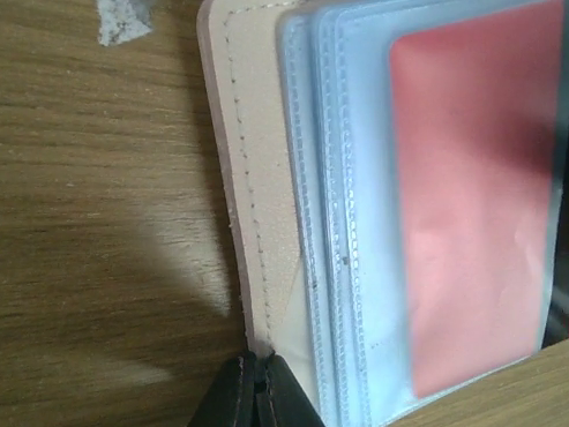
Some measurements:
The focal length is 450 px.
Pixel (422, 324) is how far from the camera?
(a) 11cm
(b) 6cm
a
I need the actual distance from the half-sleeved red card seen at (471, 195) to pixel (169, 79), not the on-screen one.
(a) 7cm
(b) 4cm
a
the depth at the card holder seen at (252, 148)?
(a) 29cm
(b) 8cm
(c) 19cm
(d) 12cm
b
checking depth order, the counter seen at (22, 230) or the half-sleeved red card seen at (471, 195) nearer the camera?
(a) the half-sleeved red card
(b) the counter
b
